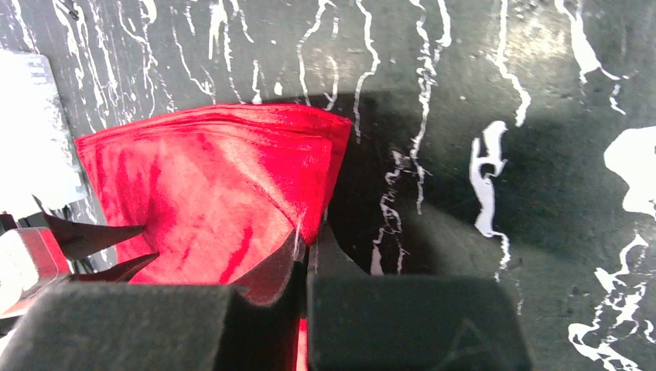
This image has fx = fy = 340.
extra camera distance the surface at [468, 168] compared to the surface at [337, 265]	6 cm
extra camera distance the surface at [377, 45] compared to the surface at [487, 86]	2 cm
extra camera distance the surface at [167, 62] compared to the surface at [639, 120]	15 cm
